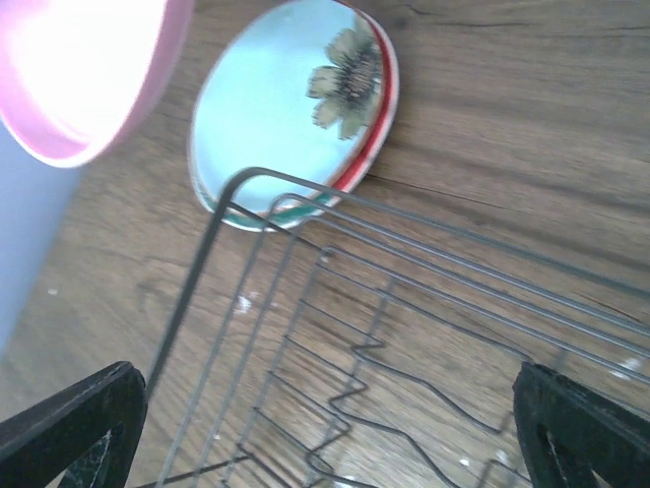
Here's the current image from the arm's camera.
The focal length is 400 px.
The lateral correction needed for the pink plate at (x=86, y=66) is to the left.
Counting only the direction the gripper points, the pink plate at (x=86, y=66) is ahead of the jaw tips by 17 centimeters.
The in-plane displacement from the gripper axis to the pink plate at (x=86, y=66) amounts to 14 centimeters to the left and 7 centimeters up.
